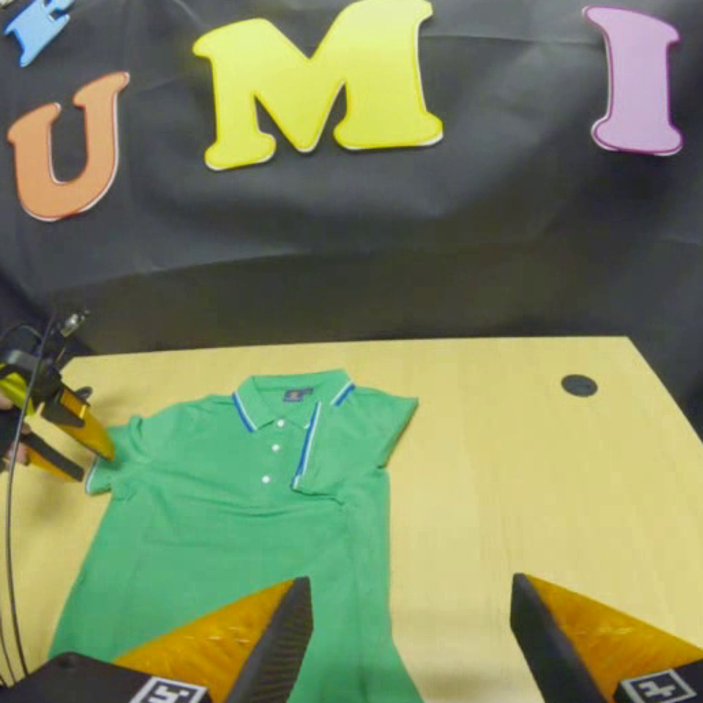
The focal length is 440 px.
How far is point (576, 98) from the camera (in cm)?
44.1
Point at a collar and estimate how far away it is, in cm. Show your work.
Location: (328, 386)
Edge pixels: (236, 408), (348, 377)
Apparent size = √((348 − 236)² + (408 − 377)²) = 116 px
True size ≈ 17.2 cm
Distance from the camera = focal length × true size / apparent size = 440 × 17.2 / 116 = 65.2 cm
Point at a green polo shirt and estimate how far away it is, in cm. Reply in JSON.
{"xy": [243, 478], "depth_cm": 48.6}
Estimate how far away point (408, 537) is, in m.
0.410
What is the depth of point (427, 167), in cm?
54.2
